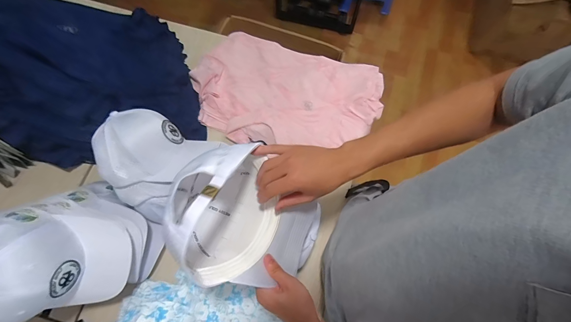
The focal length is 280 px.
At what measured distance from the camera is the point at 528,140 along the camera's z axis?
0.817ft

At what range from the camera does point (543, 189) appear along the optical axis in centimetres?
21.6

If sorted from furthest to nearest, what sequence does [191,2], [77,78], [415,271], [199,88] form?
[191,2] → [199,88] → [77,78] → [415,271]

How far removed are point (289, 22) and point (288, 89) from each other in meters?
1.270

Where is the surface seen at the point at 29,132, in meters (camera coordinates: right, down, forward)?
(-0.564, -0.063, 0.618)

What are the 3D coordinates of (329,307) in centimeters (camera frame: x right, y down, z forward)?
(8.1, 27.0, 51.8)

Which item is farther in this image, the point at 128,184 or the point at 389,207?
the point at 128,184

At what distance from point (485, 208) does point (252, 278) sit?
310 mm

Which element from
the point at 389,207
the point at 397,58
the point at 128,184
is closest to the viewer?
the point at 389,207

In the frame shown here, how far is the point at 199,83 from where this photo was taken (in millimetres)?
798

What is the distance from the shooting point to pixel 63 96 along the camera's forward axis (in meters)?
0.625

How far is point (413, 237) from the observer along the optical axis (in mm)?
317

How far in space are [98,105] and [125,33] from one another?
0.196 meters

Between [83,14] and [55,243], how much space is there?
0.639 metres

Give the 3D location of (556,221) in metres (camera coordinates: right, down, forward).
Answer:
(0.190, 0.042, 0.197)

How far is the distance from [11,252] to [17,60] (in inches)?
15.88

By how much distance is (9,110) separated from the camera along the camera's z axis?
579mm

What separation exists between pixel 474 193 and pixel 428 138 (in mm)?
143

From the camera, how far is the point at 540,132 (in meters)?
0.242

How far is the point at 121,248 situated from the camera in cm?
56.1

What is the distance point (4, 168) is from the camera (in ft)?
2.261

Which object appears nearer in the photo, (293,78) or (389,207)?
(389,207)

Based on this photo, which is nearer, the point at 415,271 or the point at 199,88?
the point at 415,271
